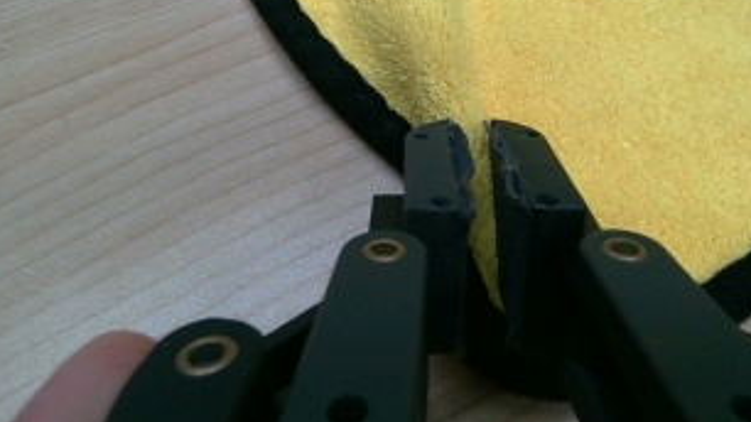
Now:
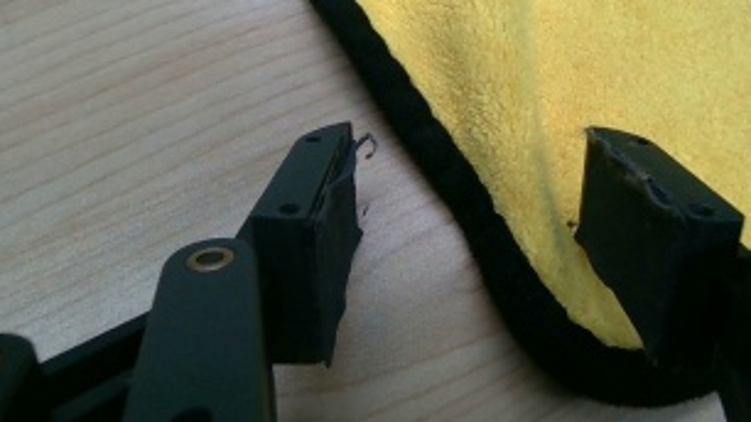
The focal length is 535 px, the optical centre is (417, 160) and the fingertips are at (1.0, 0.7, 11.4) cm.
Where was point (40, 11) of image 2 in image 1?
[31, 157]
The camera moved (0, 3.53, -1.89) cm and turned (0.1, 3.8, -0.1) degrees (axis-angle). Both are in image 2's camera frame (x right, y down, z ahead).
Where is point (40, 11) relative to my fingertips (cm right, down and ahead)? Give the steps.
Match in image 1: (31, 157)
Lens distortion: small
With the camera's turn undone = (31, 157) rotated by (-0.1, -3.8, 0.1) degrees = (-26, 157)
Disparity in y = 157 - 11 = 146 px
Pixels from centre = 157 - 160 = -3 px
Depth = (focal length · move down - pixels from centre · move ahead) / disparity = (535 · 3.53 - (-3) · (-1.89)) / 146 = (1888.55 - 5.67) / 146 = 1882.88 / 146 = 12.9 cm
Right of the camera = (x - centre x) · depth / focal length = (40 - 417) · 12.9 / 535 = -9.1 cm
Down from the camera = (y - centre y) · depth / focal length = (11 - 160) · 12.9 / 535 = -3.6 cm
From the fingertips = (right, down, depth) - fingertips = (-9.1, -3.6, 12.9) - (1.0, 0.7, 11.4) = (-10.1, -4.3, 1.5) cm
Between the fingers? no
